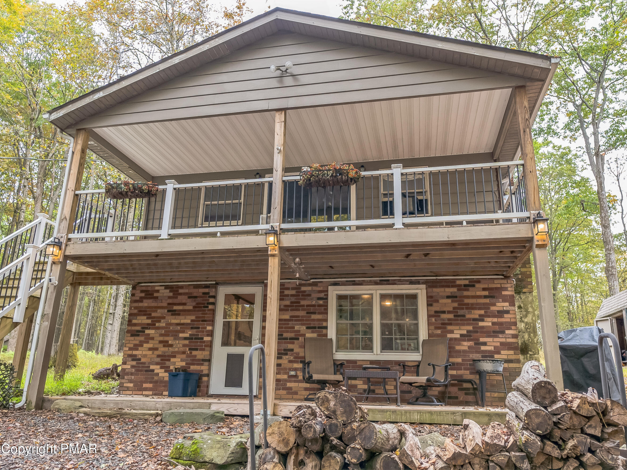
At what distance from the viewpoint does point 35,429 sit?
5116 mm

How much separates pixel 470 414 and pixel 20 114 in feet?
59.7

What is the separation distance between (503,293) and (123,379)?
6.84 metres

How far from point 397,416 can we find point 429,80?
14.4ft

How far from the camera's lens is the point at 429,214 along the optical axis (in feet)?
25.6

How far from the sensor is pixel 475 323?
7.24 m

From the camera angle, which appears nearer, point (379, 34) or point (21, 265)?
point (379, 34)

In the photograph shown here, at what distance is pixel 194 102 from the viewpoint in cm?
683

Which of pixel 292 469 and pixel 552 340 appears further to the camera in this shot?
pixel 552 340

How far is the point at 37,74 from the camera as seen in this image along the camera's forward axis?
50.8 feet

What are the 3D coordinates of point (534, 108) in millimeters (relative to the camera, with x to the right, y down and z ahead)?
(3100, -1773, 6294)

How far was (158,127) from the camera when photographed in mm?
7429

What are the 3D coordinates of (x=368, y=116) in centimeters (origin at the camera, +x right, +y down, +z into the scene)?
(88, -188, 711)

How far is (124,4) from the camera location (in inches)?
605

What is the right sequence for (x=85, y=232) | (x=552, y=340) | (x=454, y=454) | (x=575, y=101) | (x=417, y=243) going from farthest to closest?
(x=575, y=101) > (x=85, y=232) > (x=417, y=243) > (x=552, y=340) > (x=454, y=454)

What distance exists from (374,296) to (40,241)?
592cm

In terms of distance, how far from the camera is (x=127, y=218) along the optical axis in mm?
7114

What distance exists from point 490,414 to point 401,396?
1905 millimetres

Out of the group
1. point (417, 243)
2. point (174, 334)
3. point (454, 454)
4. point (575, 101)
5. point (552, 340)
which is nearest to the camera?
point (454, 454)

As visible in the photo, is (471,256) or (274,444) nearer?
(274,444)

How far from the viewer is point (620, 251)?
70.5 feet

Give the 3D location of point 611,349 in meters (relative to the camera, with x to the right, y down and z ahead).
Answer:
(5.78, 2.22, 8.71)

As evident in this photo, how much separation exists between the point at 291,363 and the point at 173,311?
2.51 metres
